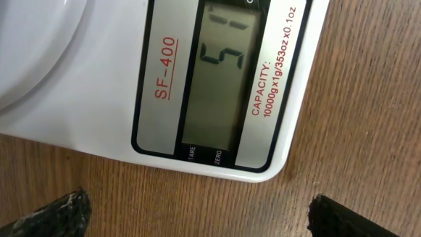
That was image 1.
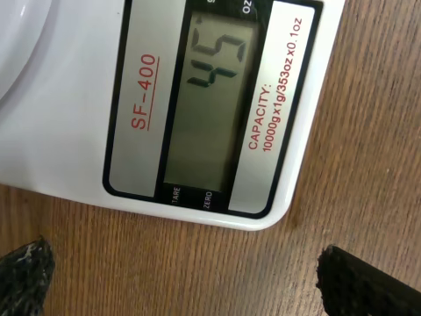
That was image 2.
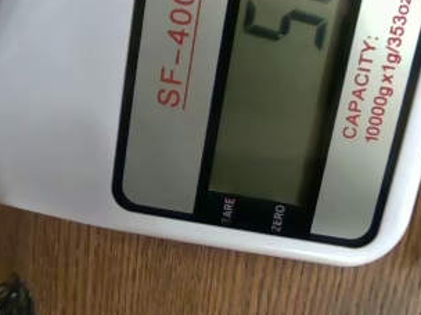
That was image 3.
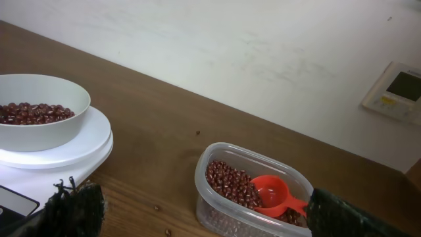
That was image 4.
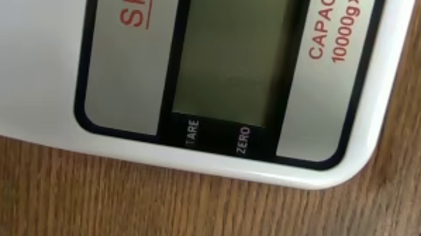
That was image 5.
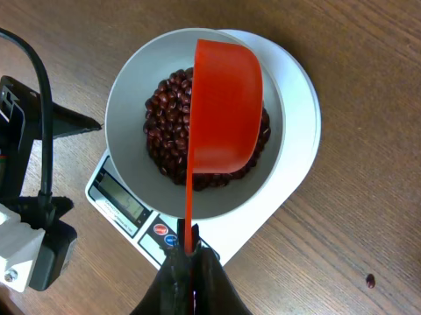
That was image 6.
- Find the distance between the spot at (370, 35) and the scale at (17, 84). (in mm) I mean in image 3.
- 70 mm.
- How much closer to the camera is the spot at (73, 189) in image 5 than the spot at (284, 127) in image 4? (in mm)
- 506 mm.
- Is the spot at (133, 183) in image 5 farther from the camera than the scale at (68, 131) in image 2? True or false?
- True.
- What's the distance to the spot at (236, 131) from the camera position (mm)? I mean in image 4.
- 517 mm.
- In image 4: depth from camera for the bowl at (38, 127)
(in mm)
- 219 mm.
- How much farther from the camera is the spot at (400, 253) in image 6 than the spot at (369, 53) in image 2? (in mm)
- 131 mm.
